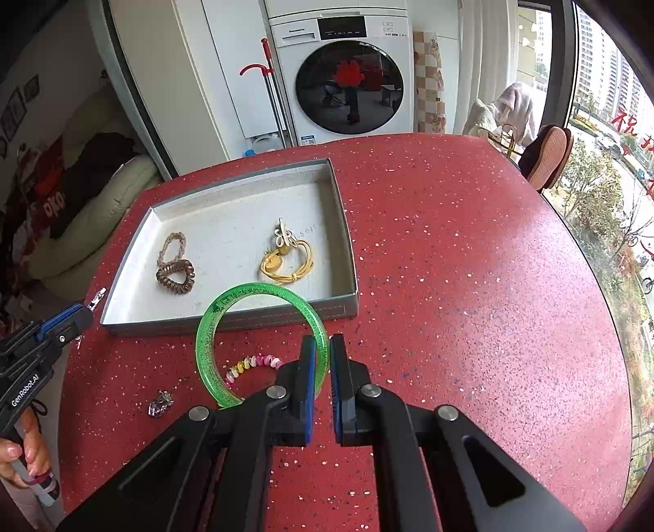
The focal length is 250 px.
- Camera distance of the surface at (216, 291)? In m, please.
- 0.246 m
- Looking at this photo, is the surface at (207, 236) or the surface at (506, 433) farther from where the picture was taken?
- The surface at (207, 236)
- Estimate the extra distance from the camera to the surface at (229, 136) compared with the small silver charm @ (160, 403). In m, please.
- 0.745 m
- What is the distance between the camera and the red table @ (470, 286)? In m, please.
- 0.209 m
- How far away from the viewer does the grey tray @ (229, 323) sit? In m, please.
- 0.206 m
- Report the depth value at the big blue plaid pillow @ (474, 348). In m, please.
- Not in this picture
